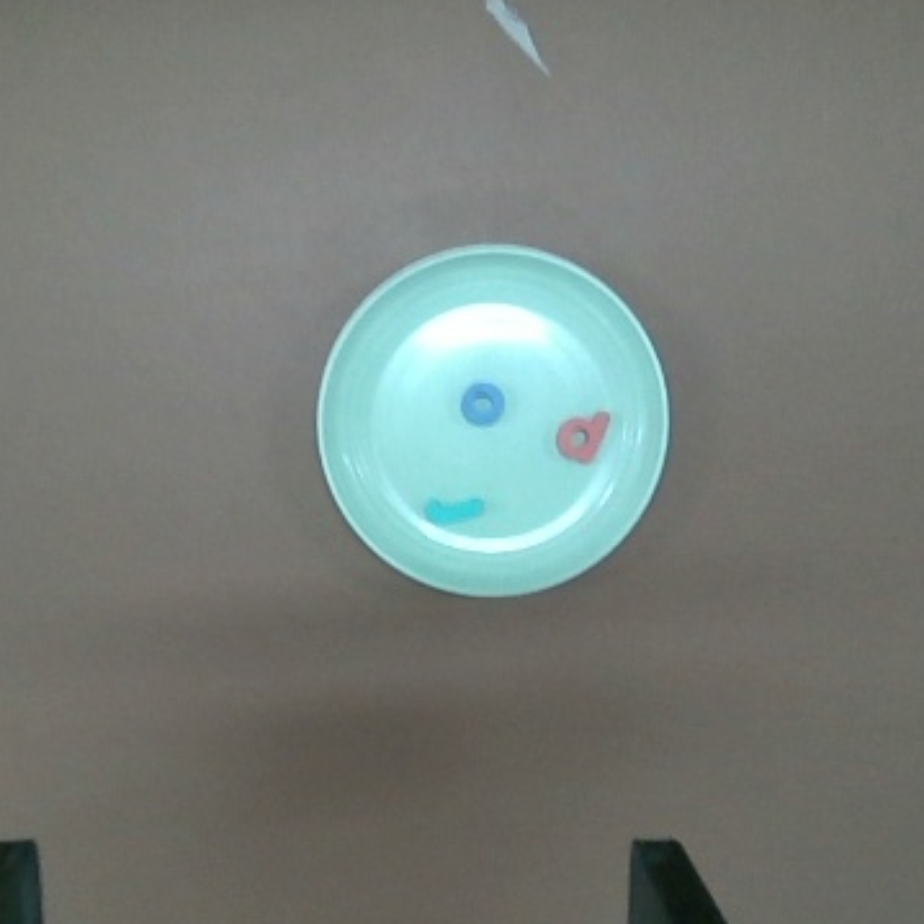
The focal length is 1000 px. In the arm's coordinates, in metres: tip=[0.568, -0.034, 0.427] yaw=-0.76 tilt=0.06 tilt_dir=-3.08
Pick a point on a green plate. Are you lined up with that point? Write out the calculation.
Green plate: at (492, 395)
Spot straight below the gripper: (413, 496)
Offset right in the picture ≈ 0.047 m
Offset up in the picture ≈ 0.058 m
Picture right, in the arm's axes = (cos(yaw), sin(yaw)) = (cos(-0.76), sin(-0.76)) = (0.725, -0.689)
Picture up, in the arm's axes = (-sin(yaw), cos(yaw)) = (0.689, 0.725)
Move = offset right × picture right + offset up × picture up = 0.047 × (0.725, -0.689) + 0.058 × (0.689, 0.725) = (0.074, 0.010) m
Goal = tip + move = (0.568, -0.034) + (0.074, 0.010) = (0.642, -0.024) m
Distance to move = √(0.074² + 0.010²) = 0.075 m
Lined up (within 0.02 m)? 0.075 ≥ 0.02, so no
